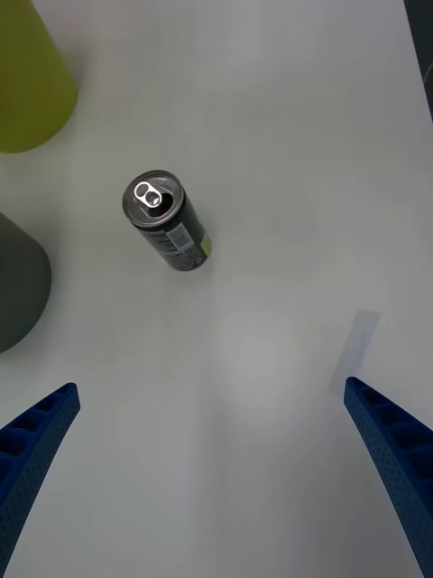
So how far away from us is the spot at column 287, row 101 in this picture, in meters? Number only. 0.415
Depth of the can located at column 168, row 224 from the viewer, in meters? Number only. 0.285
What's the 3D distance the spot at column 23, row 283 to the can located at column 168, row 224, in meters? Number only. 0.187
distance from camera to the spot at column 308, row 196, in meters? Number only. 0.375
